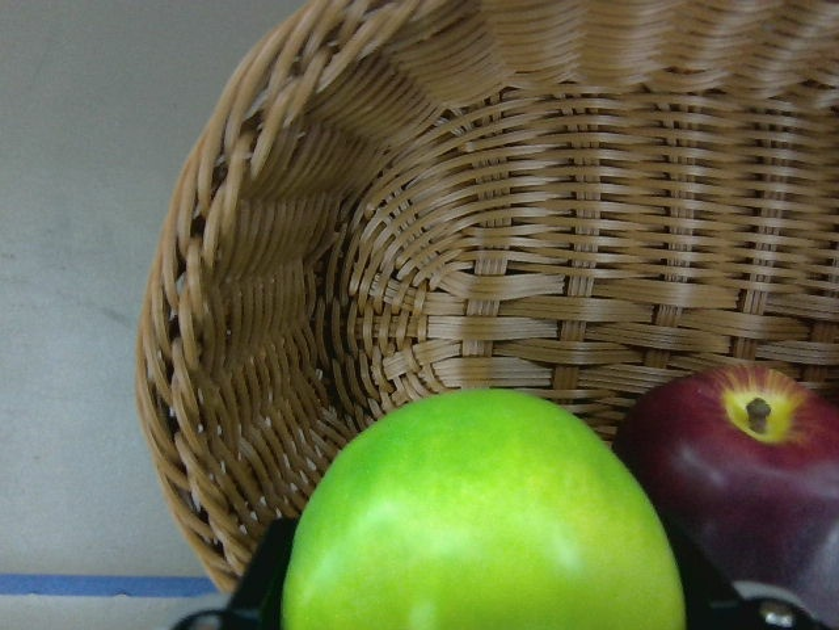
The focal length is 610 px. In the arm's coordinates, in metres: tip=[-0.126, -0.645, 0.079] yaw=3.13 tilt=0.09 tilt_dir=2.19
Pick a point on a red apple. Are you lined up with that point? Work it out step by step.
Red apple: at (729, 446)
Going straight down, the gripper lands at: (443, 431)
Offset right in the image ≈ 0.081 m
Offset up in the image ≈ 0.012 m, after correcting for the viewing angle (in raw pixels, the point is below the landing spot)
Image right, in the arm's axes = (cos(yaw), sin(yaw)) = (cos(3.13), sin(3.13)) = (-1.000, 0.012)
Image up, in the arm's axes = (-sin(yaw), cos(yaw)) = (-0.012, -1.000)
Move = offset right × image right + offset up × image up = 0.081 × (-1.000, 0.012) + 0.012 × (-0.012, -1.000) = (-0.081, -0.011) m
Target = tip + move = (-0.126, -0.645) + (-0.081, -0.011) = (-0.207, -0.656) m
Distance to move = √((-0.081)² + (-0.011)²) = 0.082 m
Lined up (within 0.02 m)? 0.082 ≥ 0.02, so no
